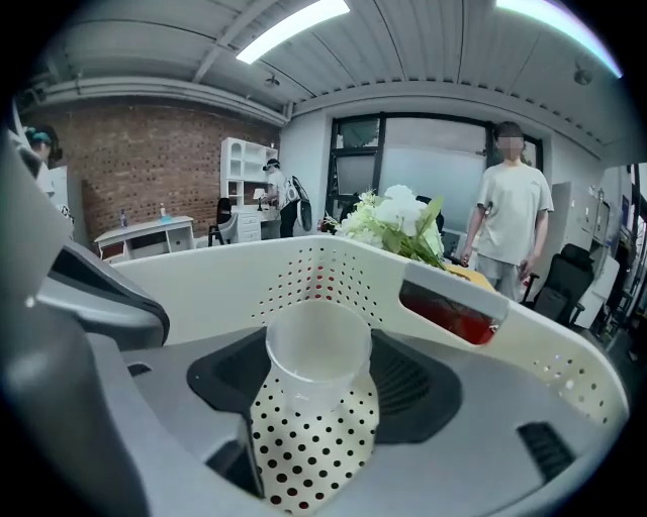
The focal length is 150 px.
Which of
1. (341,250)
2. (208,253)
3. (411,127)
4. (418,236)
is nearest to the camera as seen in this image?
(208,253)

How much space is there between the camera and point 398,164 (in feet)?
6.689

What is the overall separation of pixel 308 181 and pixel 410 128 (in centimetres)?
192.6

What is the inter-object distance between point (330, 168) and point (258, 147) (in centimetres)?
133.2

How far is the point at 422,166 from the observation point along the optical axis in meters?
1.867

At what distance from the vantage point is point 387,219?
189mm

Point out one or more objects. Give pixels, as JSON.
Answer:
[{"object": "basket", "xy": [173, 278]}]

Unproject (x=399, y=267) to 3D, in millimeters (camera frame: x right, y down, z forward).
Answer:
(57, 8, 108)

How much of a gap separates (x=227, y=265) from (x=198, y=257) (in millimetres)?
22

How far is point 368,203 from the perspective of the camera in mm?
240

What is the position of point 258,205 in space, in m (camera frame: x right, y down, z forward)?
(-1.214, -0.936, 2.630)

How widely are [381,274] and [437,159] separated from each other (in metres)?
2.688

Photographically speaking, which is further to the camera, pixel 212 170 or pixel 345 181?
pixel 345 181

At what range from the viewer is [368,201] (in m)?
0.244

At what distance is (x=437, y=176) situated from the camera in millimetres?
1792

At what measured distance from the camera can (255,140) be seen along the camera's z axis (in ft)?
7.471

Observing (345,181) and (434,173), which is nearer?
(434,173)

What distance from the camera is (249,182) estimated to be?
2.354 metres
